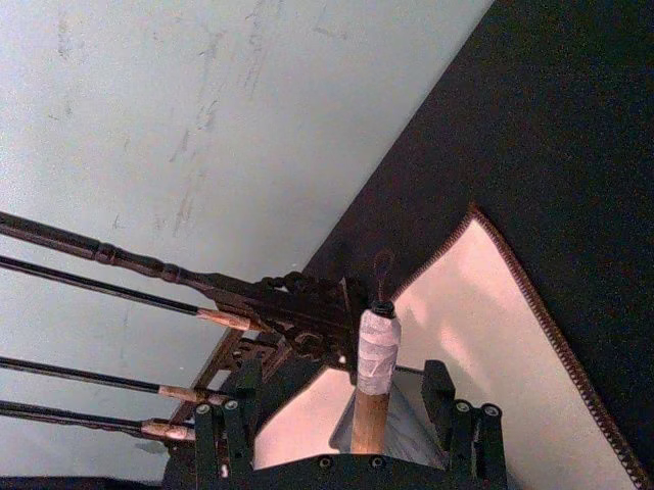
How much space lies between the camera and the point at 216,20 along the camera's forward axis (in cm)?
30.8

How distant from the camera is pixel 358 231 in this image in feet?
1.313

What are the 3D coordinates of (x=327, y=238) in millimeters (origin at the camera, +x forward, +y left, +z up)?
(463, -3, 8)

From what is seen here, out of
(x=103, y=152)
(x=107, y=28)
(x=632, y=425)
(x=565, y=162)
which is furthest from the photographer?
(x=103, y=152)

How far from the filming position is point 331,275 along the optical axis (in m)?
0.425

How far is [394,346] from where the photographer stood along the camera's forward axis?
142mm

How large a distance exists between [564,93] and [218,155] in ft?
0.949

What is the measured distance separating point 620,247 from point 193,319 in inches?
19.86

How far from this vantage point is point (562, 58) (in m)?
0.234

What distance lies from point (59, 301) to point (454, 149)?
0.504m

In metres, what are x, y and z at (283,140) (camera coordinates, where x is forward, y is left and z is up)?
(0.384, 0.039, 0.100)

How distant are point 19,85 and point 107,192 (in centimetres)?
11.4

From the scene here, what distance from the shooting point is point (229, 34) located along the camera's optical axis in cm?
31.6

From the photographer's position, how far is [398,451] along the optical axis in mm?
190

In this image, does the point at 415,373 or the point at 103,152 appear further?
the point at 103,152

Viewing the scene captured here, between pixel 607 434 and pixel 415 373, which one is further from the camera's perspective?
pixel 415 373

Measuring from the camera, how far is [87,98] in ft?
1.110

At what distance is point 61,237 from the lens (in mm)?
237

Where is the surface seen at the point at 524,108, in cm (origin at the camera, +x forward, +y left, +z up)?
(25.0, -12.5, 8.6)

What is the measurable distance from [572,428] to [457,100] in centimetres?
24.2

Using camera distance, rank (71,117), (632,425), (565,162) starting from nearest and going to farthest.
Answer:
(632,425) → (565,162) → (71,117)

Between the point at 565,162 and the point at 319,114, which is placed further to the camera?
the point at 319,114

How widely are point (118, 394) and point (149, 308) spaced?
251 mm
